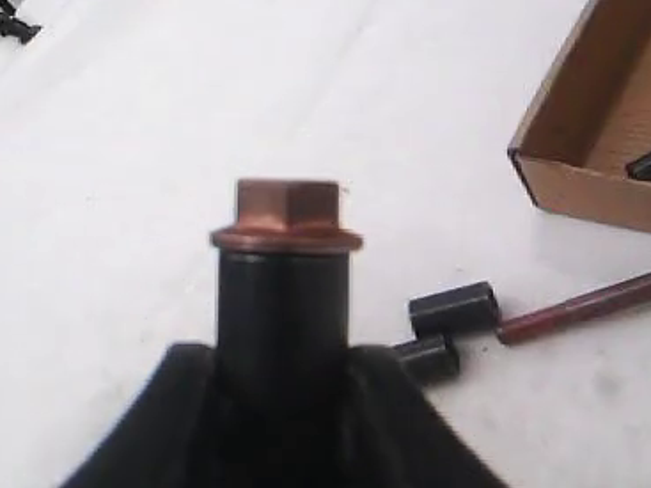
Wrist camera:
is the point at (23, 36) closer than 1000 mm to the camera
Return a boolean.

true

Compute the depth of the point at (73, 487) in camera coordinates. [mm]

82 mm

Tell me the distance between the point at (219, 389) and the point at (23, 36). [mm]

708 mm

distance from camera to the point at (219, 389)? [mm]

111 mm

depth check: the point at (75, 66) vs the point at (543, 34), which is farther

the point at (75, 66)

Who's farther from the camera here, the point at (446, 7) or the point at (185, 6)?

the point at (185, 6)

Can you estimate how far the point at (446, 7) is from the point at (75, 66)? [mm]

312 mm

